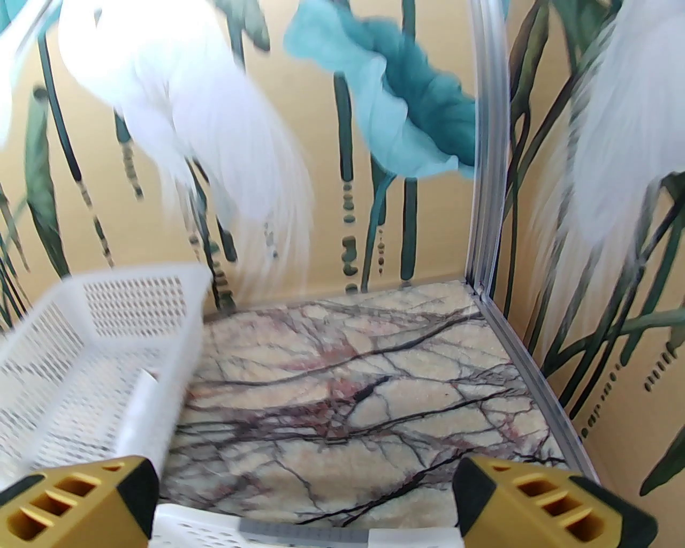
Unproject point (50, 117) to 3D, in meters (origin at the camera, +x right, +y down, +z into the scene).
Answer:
(-0.367, -0.226, 0.363)

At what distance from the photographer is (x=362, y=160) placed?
0.446 metres

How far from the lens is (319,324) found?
46.4cm

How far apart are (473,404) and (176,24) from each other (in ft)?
1.809

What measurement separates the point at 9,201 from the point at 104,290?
25.4 centimetres

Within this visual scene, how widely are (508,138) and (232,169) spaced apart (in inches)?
14.63

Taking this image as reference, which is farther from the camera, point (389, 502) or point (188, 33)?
point (188, 33)

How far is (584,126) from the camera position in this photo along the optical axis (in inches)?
9.84

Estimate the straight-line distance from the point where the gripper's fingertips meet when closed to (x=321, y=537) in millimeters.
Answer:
130

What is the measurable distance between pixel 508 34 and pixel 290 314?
1.597 feet

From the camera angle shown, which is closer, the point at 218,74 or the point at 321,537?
the point at 321,537

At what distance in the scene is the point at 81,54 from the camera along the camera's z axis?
0.326 m

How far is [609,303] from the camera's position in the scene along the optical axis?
0.256 metres

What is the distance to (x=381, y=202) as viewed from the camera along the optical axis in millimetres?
479

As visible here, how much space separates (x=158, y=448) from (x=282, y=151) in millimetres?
363

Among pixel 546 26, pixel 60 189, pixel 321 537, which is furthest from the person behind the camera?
pixel 60 189

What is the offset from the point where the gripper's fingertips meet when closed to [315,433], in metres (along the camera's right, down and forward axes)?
(0.004, 0.102, 0.234)

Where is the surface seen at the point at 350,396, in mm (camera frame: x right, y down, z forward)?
(43, 124, 358)

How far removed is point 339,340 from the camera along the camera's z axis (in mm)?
434

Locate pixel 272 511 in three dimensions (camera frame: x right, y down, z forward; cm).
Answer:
(-3.1, 20.0, 25.5)

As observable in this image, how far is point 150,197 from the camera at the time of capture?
1.464 ft

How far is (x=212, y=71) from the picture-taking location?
1.216 ft

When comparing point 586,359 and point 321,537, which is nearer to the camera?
point 321,537

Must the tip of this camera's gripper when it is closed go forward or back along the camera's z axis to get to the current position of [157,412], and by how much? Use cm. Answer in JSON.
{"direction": "forward", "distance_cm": 15.7}

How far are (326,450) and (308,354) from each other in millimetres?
133

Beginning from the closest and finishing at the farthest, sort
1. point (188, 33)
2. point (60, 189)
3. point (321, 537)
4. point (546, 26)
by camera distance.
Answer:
point (321, 537)
point (546, 26)
point (188, 33)
point (60, 189)

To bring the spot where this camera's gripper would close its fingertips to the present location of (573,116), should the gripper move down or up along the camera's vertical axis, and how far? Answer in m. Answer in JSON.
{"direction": "up", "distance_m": 0.216}
